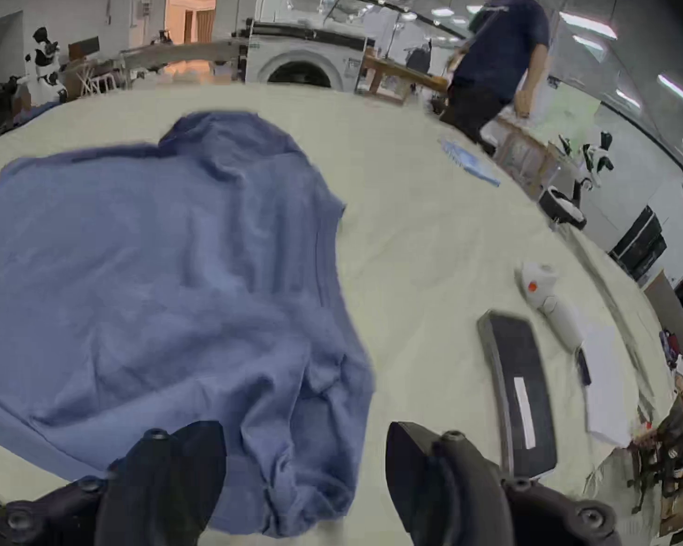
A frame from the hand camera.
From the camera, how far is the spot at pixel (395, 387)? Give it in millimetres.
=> 215 mm, roughly.
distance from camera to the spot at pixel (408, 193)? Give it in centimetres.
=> 45.9 cm.
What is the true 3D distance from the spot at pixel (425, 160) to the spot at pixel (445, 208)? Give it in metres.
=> Around 0.247 m, point to point.
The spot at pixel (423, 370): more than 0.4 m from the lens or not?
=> No.
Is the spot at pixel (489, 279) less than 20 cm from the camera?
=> No.
